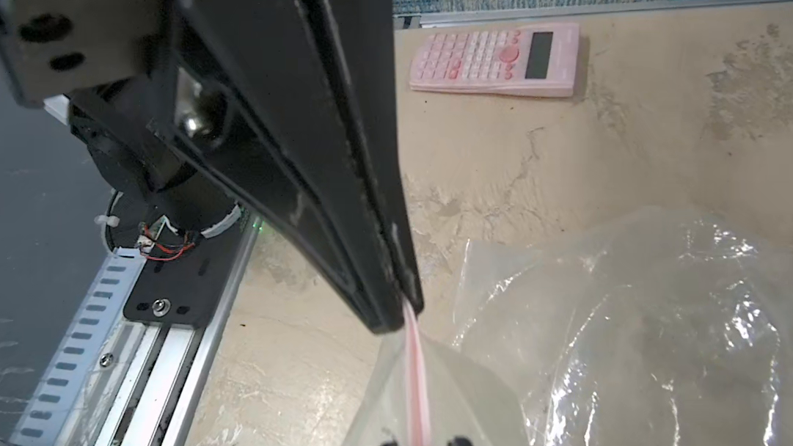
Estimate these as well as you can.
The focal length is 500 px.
The pink calculator seen at (522, 59) has a depth from the camera of 45.3 cm.
Physically, the pink calculator seen at (522, 59) is about 15.4 cm in length.
